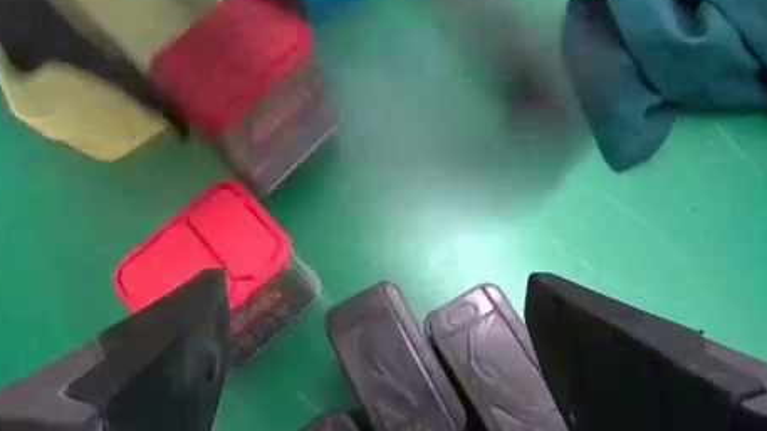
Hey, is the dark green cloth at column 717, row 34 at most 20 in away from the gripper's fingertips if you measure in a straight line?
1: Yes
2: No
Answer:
1
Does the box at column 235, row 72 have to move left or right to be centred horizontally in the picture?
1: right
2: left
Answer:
1
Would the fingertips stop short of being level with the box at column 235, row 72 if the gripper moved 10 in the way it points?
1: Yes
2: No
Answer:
2
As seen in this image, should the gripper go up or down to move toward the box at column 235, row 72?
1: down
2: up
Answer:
2
